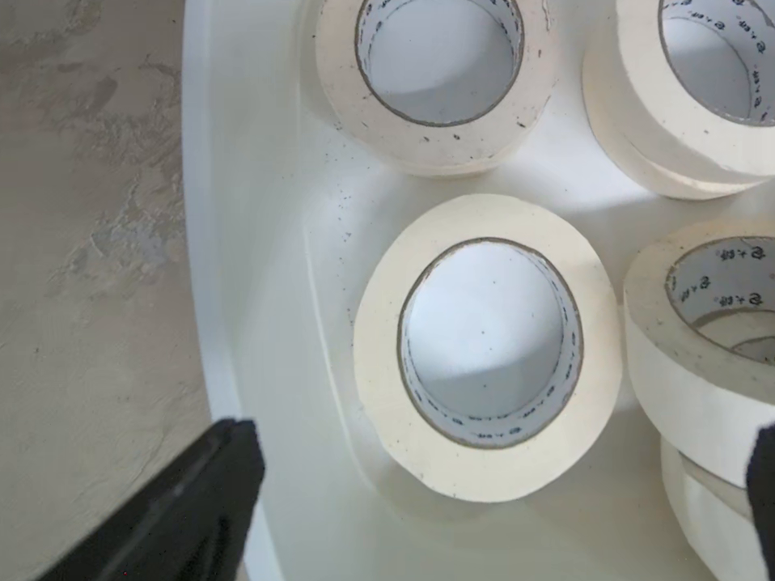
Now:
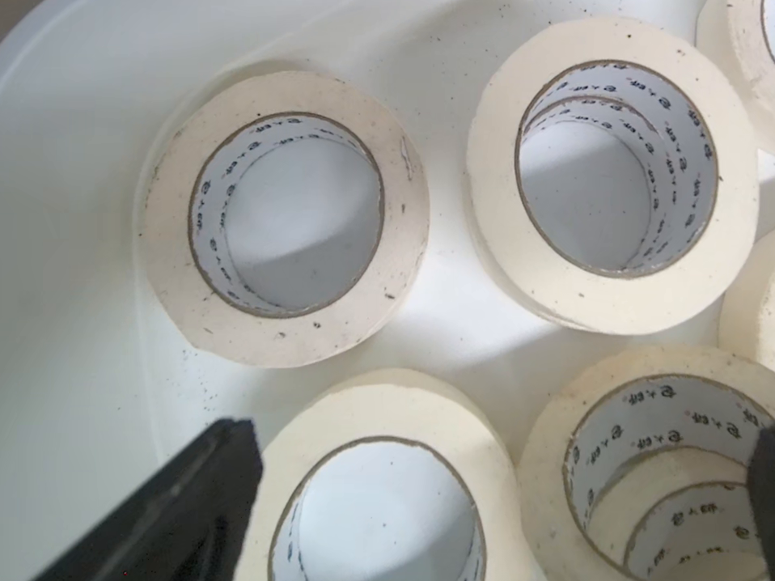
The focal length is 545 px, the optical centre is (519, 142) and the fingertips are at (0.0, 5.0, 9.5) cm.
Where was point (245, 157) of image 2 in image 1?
out of view
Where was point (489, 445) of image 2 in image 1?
[594, 264]
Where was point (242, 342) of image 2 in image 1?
[392, 139]
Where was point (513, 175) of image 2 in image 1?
[656, 23]
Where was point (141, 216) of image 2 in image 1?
[315, 21]
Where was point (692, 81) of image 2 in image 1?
out of view
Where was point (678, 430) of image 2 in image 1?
[760, 293]
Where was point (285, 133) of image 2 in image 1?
out of view
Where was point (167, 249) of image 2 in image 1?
[335, 51]
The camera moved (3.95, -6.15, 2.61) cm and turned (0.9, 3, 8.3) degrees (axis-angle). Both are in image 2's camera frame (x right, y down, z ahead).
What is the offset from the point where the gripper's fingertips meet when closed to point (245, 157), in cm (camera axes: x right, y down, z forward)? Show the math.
Same point in image 1: out of view, so can't triangulate
Estimated depth ≈ 25.2 cm
Right of the camera = (x - centre x) * depth / focal length = (245 - 519) * 25.2 / 545 = -12.7 cm
Down from the camera = (y - centre y) * depth / focal length = (157 - 142) * 25.2 / 545 = 0.7 cm
Offset = (right, down, depth) - fingertips = (-12.7, 0.7, 25.2) - (0.0, 5.0, 9.5) = (-12.7, -4.3, 15.7) cm
Is that point where the fingertips would close? no
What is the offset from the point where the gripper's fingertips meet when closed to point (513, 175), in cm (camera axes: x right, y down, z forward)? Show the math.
Same point in image 1: (656, 23)
Lens distortion: small
With the camera's turn undone = (656, 23) rotated by (-0.9, -3, -8.3) degrees = (608, 17)
Parallax in y = 17 - 175 = -158 px
Pixels from centre = 17 - 142 = -125 px
Depth = (focal length * move down - pixels from centre * move ahead) / parallax = (545 * (-6.15) - (-125) * 2.61) / (-158) = (-3351.75 - (-326.25)) / (-158) = -3025.5 / (-158) = 19.1 cm
Right of the camera = (x - centre x) * depth / focal length = (513 - 519) * 19.1 / 545 = -0.2 cm
Down from the camera = (y - centre y) * depth / focal length = (175 - 142) * 19.1 / 545 = 1.2 cm
Offset = (right, down, depth) - fingertips = (-0.2, 1.2, 19.1) - (0.0, 5.0, 9.5) = (-0.2, -3.8, 9.6) cm
Is that point where the fingertips would close? no
